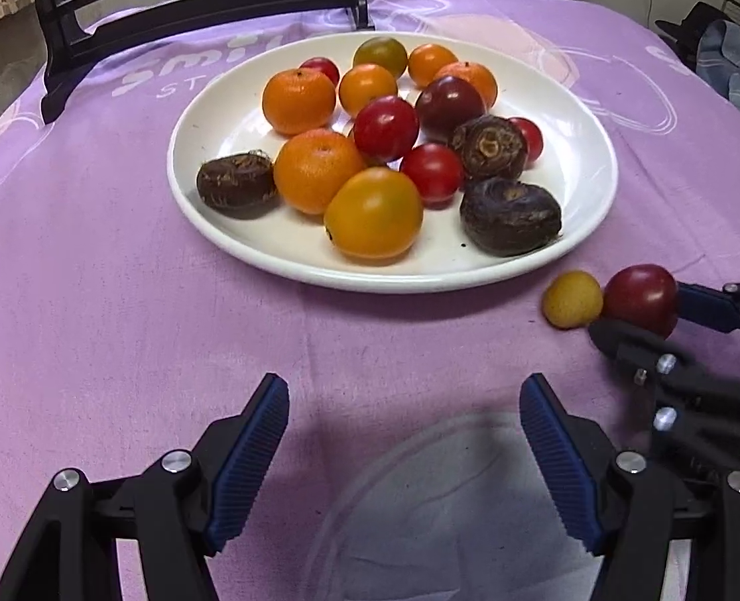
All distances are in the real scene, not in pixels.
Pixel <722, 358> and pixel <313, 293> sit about two hundred fourteen millimetres from each other.
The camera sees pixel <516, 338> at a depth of one hundred sixty-seven millimetres.
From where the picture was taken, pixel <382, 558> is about one hundred twenty-two millimetres away.
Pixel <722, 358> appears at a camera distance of one hundred fifty-four millimetres.
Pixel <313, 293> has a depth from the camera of one hundred eighty millimetres.
